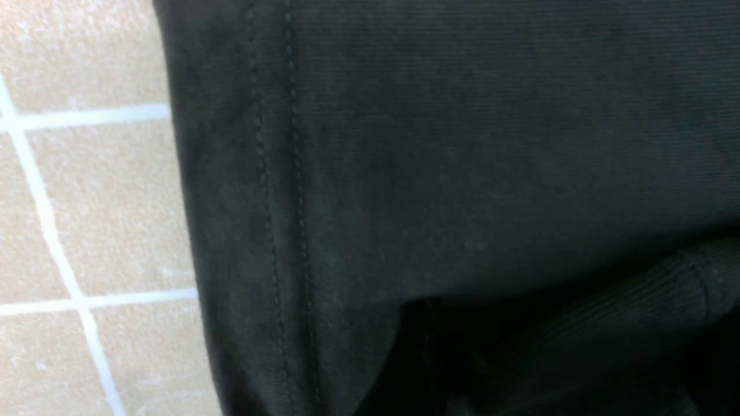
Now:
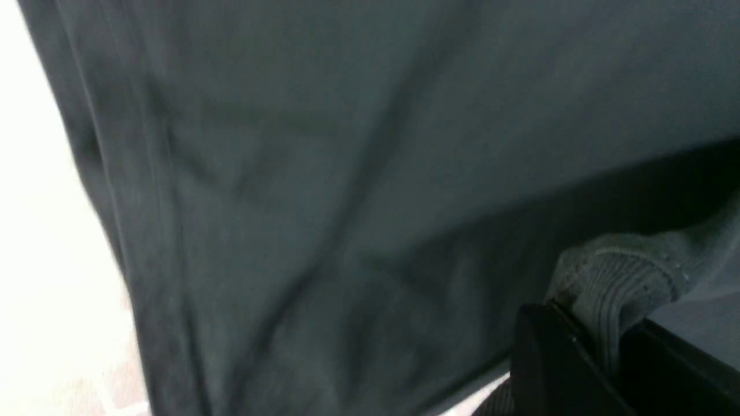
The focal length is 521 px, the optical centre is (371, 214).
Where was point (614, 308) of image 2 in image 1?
on the gripper
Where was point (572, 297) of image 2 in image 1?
on the gripper
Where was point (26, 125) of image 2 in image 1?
out of view
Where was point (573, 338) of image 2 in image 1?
on the gripper
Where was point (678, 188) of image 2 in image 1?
out of view
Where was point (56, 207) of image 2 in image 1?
out of view
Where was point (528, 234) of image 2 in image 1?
out of view
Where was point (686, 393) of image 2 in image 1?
on the gripper
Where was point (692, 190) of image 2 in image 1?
out of view
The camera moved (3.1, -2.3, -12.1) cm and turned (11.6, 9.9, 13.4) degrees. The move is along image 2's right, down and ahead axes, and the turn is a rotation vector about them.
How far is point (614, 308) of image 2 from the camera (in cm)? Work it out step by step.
In image 1: it moves with the camera, so can't triangulate
Estimated depth ≈ 10.7 cm
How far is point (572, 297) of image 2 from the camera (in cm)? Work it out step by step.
In image 1: it moves with the camera, so can't triangulate
Estimated depth ≈ 11.5 cm
